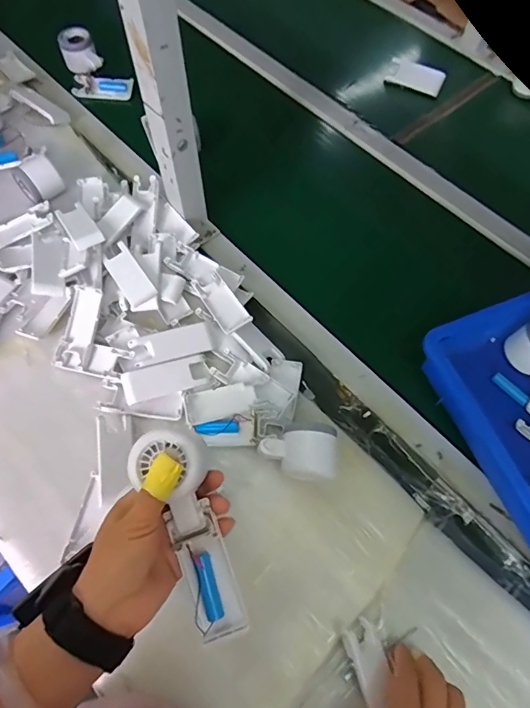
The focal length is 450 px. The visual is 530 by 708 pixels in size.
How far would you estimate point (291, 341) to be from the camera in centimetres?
59.9

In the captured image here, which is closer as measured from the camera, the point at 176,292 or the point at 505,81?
the point at 176,292

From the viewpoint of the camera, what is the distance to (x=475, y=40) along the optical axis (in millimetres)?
888

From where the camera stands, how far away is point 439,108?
0.818 m

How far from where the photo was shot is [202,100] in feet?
2.210

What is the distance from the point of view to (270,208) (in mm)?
812

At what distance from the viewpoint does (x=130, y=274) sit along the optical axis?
23.32 inches

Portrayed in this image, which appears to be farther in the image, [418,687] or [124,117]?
[124,117]

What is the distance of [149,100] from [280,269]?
1.331 ft

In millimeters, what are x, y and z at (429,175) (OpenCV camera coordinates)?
(284, -309, 786)

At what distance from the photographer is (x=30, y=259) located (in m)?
0.609

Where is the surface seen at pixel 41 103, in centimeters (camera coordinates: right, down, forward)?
(-37.9, -42.4, 77.0)

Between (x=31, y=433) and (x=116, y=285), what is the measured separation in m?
0.208

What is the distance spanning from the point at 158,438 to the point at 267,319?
29.0 centimetres

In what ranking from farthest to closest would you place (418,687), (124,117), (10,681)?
(124,117) → (418,687) → (10,681)

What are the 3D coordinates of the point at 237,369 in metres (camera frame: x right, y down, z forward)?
(-0.034, 0.020, 0.562)

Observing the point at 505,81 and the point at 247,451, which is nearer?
the point at 247,451

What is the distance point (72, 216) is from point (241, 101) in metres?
0.312

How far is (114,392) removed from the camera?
21.77 inches

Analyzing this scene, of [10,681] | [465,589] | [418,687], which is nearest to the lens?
[10,681]

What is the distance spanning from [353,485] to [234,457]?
0.446 feet

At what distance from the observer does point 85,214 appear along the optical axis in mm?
631

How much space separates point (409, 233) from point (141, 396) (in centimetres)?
56.3
